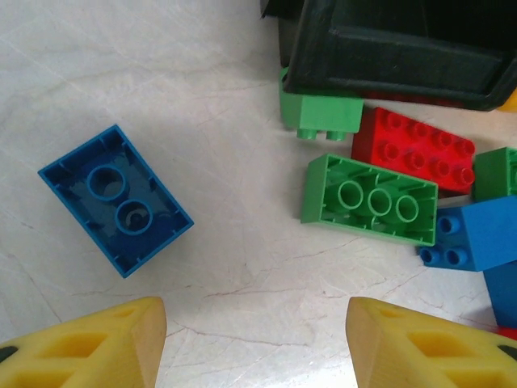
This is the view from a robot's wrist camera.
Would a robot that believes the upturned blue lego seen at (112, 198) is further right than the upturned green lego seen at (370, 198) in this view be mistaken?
Yes
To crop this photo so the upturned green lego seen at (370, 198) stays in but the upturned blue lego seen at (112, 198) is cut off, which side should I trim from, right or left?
Left
